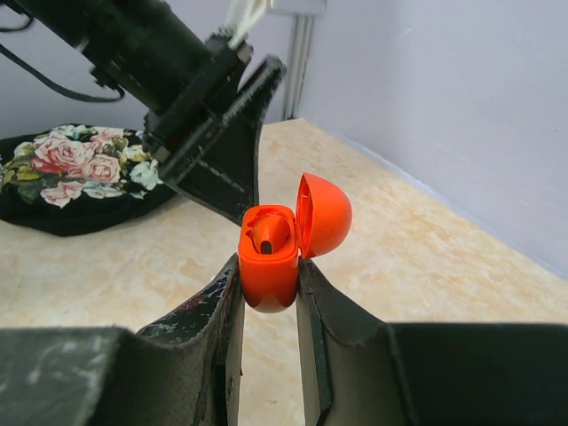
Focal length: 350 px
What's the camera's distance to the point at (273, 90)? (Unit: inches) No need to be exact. 8 inches.
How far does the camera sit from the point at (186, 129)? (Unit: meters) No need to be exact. 0.22 meters.
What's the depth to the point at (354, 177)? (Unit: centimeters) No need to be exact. 68 centimeters.
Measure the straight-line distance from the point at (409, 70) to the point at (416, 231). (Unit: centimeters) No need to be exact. 30 centimeters.
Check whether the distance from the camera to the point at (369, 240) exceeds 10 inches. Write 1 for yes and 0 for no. 1
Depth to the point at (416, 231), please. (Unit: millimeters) 570 millimeters.
